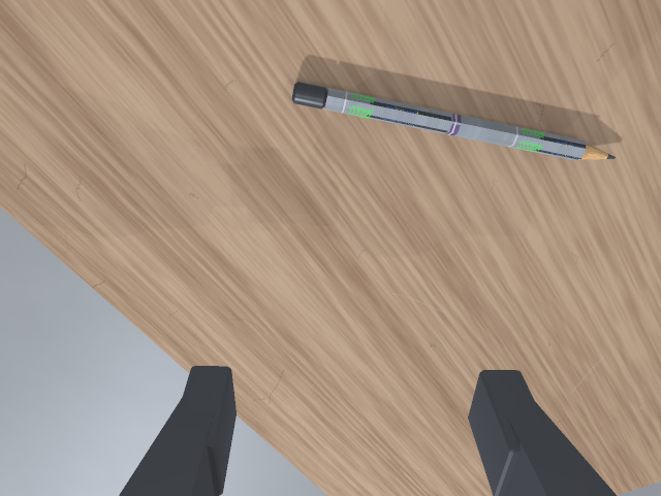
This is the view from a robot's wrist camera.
Find the depth of the pencil at (444, 122).
16.2 cm
What's the camera's distance to the point at (208, 228)?
19.1 cm
Depth reading at the point at (535, 265)?
19.9 cm
How far is the point at (315, 255) from where the picture was taken?
19.7 cm
What distance separates the pencil at (444, 122) from the point at (315, 255)?
7.2 cm
Need to know how much deeper the point at (451, 489) is than the point at (338, 245).
8.3 cm
How far off is the point at (451, 489) from the point at (208, 228)?
20.6 cm
Could you estimate how far the point at (501, 343) is from the camera?
22.1 cm
